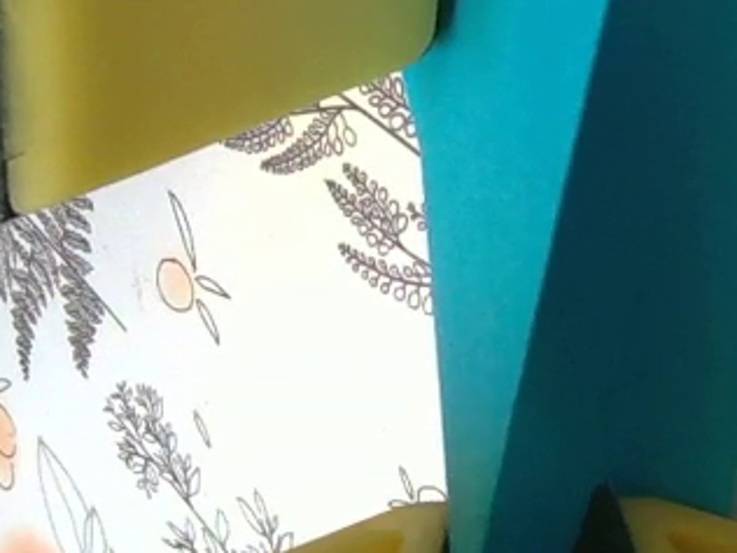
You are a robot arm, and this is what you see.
The picture puts the folded paper seen at [588, 101] at a depth of seven centimetres.
Of the point at [591, 192] and the point at [194, 537], the more remote from the camera is the point at [194, 537].
Seen from the camera, the point at [642, 57] lies at a depth of seven centimetres.
The camera is separated from the point at [241, 388] by thirteen centimetres.
Of the point at [243, 521] and the point at [654, 386], the one with the larger depth is the point at [243, 521].
